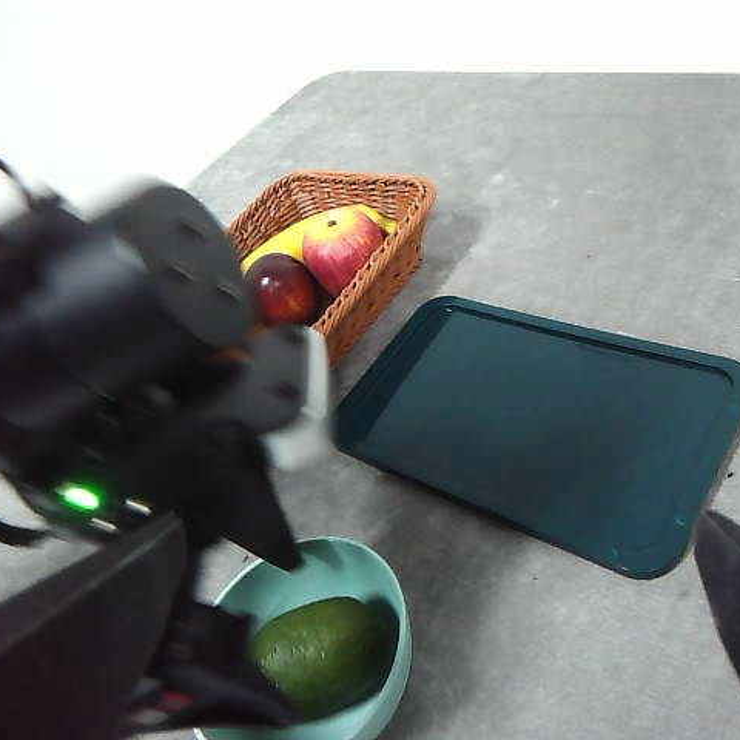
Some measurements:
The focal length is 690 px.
Input: find the forward offset of the bowl near (380, 618) from the fingertips along the tool axis
Report lengths in centimetres. Don't use digits.
Output: Twenty centimetres
Input: find the forward offset of the dark flat tray near (552, 433) from the fingertips along the tool axis
Report lengths in centimetres. Don't use digits.
Output: Thirty-one centimetres
Input: How far must the arm move sideways so the gripper is aligned with the dark flat tray near (552, 433)? Report lengths in centimetres. Don't use digits.
Output: Eight centimetres to the right
Input: How far across, left or right, is the bowl near (380, 618) from the jaws? Report lengths in centimetres. Don't use digits.
Output: Three centimetres to the left
Input: up or down in the picture so the gripper points at the bowl near (380, 618)
Output: Down
